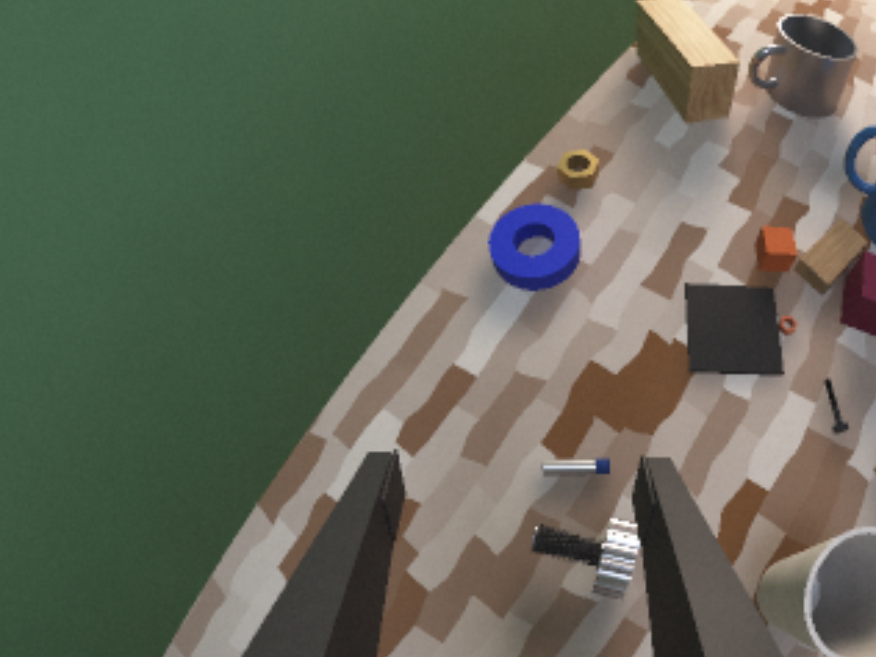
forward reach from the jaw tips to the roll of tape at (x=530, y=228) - 32.3 centimetres
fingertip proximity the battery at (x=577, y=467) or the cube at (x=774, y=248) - The battery
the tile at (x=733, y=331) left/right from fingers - Right 15.4 centimetres
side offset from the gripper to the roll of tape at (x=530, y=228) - Right 0.5 centimetres
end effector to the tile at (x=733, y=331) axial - 23.7 centimetres
